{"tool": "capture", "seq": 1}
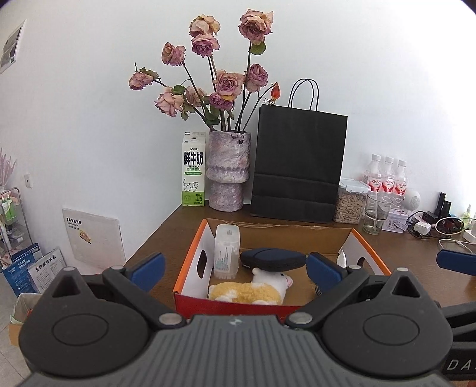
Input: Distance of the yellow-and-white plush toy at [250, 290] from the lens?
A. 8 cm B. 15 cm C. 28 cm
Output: C. 28 cm
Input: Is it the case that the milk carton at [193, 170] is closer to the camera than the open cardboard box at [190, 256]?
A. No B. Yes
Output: A. No
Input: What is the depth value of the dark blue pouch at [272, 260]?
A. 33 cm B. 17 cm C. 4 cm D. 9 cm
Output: A. 33 cm
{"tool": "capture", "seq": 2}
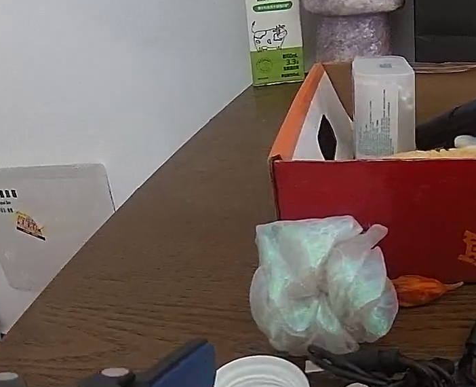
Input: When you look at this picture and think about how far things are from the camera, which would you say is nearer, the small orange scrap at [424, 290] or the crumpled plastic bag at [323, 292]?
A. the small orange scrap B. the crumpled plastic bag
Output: B. the crumpled plastic bag
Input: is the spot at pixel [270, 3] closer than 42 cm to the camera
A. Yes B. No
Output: B. No
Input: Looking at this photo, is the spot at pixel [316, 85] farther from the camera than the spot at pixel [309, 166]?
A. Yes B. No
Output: A. Yes
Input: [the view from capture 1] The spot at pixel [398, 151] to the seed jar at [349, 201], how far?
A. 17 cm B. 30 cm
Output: B. 30 cm
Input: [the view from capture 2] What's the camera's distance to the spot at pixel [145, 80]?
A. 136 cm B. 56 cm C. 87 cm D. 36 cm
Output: C. 87 cm
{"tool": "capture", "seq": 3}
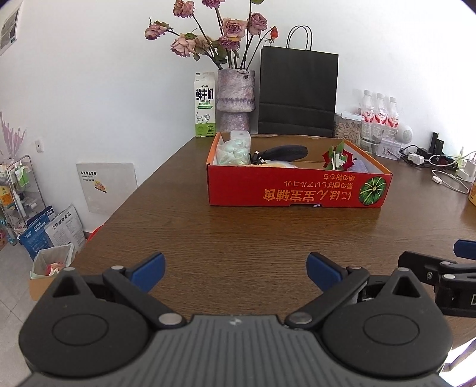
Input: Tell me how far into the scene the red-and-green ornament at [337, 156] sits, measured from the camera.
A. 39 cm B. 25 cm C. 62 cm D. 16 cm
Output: A. 39 cm
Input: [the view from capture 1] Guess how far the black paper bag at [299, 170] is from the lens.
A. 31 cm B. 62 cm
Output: B. 62 cm
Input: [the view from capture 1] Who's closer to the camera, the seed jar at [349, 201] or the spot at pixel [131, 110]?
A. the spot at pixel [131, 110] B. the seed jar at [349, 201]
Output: B. the seed jar at [349, 201]
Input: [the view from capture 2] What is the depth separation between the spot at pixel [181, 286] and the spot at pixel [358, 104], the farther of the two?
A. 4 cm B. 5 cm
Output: B. 5 cm
